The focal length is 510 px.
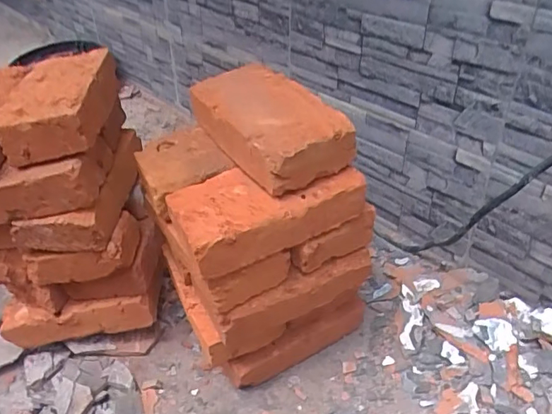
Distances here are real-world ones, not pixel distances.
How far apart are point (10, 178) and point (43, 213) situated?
4.8 cm

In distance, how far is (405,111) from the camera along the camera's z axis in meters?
0.760

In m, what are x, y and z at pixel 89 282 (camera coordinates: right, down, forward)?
(-0.233, 0.094, 0.634)

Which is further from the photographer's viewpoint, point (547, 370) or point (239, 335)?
point (547, 370)

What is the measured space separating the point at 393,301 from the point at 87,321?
426 mm

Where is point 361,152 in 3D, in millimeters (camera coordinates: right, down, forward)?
(144, -91, 855)

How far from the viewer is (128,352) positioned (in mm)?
685

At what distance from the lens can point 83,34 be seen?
1.513 meters

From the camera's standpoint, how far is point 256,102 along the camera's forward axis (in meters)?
0.580

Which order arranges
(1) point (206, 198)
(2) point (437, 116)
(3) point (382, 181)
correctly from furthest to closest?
(3) point (382, 181) > (2) point (437, 116) > (1) point (206, 198)

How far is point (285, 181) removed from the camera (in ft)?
1.674

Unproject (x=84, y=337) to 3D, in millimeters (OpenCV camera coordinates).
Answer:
(-257, 175, 683)

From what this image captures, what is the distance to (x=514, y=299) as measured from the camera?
0.727 m

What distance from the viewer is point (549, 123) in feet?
1.988

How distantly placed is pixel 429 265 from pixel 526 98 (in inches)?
12.05

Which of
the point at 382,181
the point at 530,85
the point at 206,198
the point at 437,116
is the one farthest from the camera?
the point at 382,181

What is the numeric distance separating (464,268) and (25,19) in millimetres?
1771

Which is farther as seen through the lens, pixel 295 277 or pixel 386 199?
pixel 386 199

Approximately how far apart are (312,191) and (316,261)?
3.49 inches

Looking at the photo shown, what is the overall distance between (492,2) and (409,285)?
39.7cm

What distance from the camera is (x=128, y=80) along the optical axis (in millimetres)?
1396

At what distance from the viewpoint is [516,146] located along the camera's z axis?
2.148 ft

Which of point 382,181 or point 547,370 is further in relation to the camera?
point 382,181
